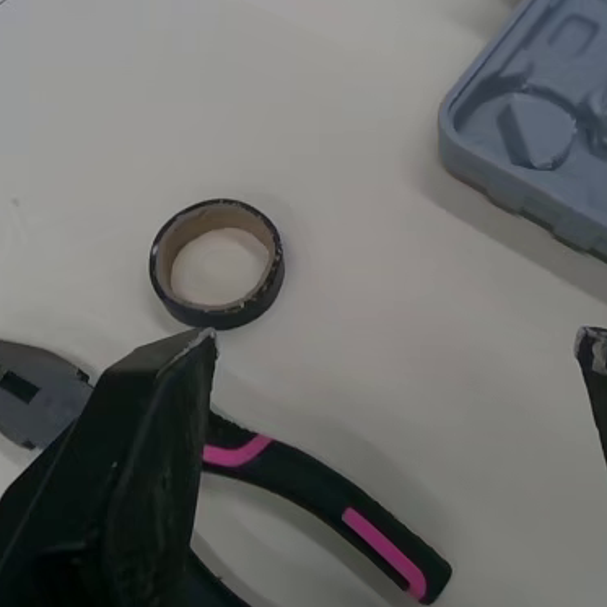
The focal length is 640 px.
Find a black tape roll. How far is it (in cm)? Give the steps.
Position in the image: (223, 212)
Edge pixels: (150, 264), (283, 264)
Span in pixels = 283 − 150 = 133 px
Real span ≈ 4.2 cm
Distance = focal length × real span / span in pixels = 640 × 4.2 / 133 = 20.2 cm
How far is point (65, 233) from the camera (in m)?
0.216
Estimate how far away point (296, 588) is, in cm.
17.1
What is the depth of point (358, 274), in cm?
20.9
